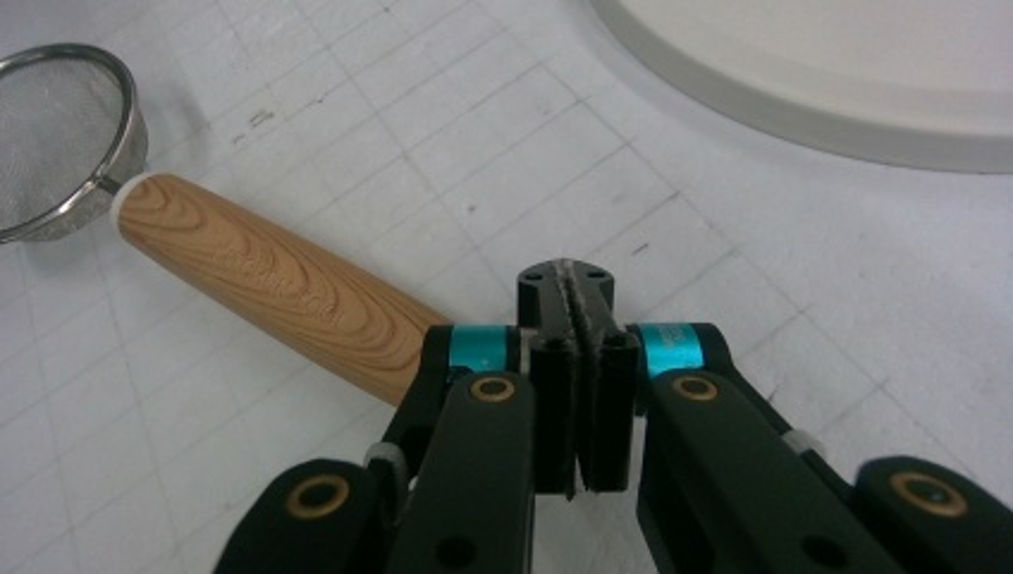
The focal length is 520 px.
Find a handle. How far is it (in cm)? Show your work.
Location: (264, 288)
Endpoints: (250, 319), (297, 238)
Size in pixels = sqrt((297 - 250)^2 + (319 - 238)^2) = 94 px
Real size: about 2.2 cm
Depth = focal length * real size / size in pixels = 520 * 2.2 / 94 = 12.2 cm
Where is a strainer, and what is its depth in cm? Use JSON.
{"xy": [53, 132], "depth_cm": 18.6}
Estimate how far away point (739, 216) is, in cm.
12.1
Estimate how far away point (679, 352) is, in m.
0.076
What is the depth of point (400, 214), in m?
0.141
